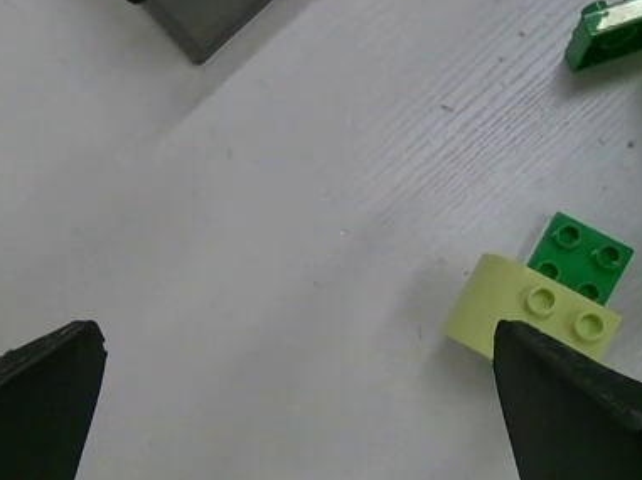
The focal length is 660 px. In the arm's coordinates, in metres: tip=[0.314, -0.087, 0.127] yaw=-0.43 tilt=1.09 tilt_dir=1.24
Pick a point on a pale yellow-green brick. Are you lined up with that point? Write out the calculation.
Pale yellow-green brick: pixel (502, 292)
Spot straight below the gripper: (357, 359)
Gap right in the picture ≈ 0.053 m
Gap up in the picture ≈ 0.019 m
Picture right, in the arm's axes = (cos(yaw), sin(yaw)) = (cos(-0.43), sin(-0.43)) = (0.909, -0.417)
Picture up, in the arm's axes = (-sin(yaw), cos(yaw)) = (0.417, 0.909)
Move = gap right × picture right + gap up × picture up = 0.053 × (0.909, -0.417) + 0.019 × (0.417, 0.909) = (0.056, -0.005) m
New position = tip + move = (0.314, -0.087) + (0.056, -0.005) = (0.370, -0.092) m
Length of the move = √(0.056² + (-0.005)²) = 0.056 m
Lined up (within 0.02 m)? 0.056 ≥ 0.02, so no
